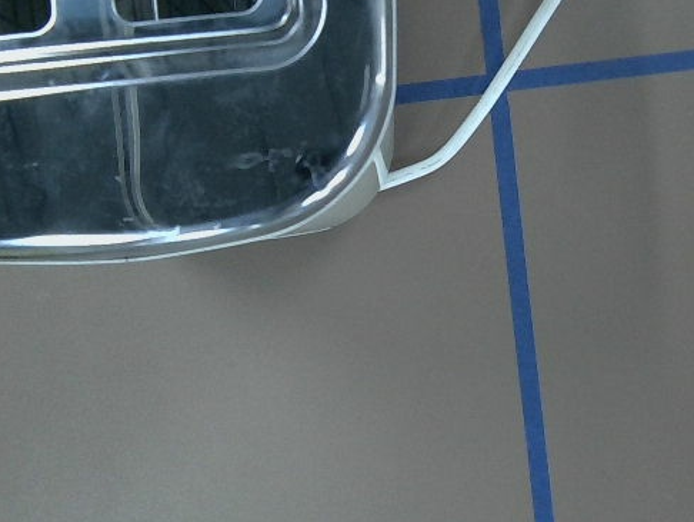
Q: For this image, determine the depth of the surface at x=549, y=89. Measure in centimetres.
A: Approx. 33.5 cm
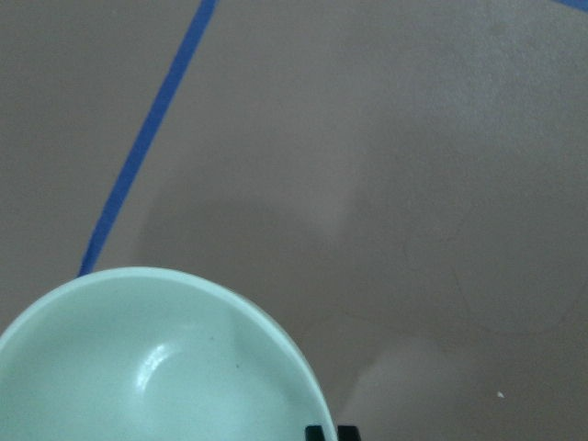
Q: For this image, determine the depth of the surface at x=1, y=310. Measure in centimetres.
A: Approx. 25.2 cm
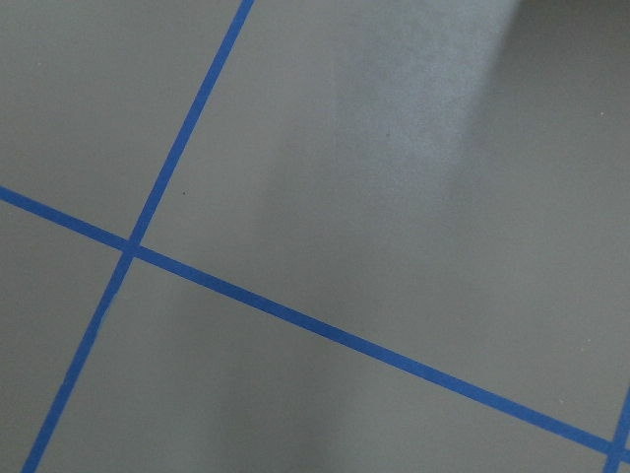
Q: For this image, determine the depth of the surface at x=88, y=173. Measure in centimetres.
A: Approx. 37.7 cm
